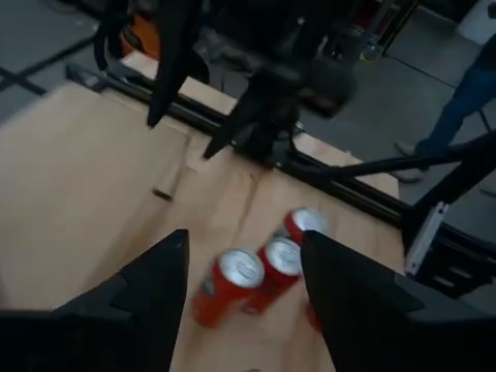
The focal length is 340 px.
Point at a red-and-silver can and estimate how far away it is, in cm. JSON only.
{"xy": [234, 278], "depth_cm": 38.5}
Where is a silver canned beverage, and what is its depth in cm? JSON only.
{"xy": [303, 220], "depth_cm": 48.1}
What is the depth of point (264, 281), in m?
0.43
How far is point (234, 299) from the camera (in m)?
0.39
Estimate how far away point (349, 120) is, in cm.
285.5
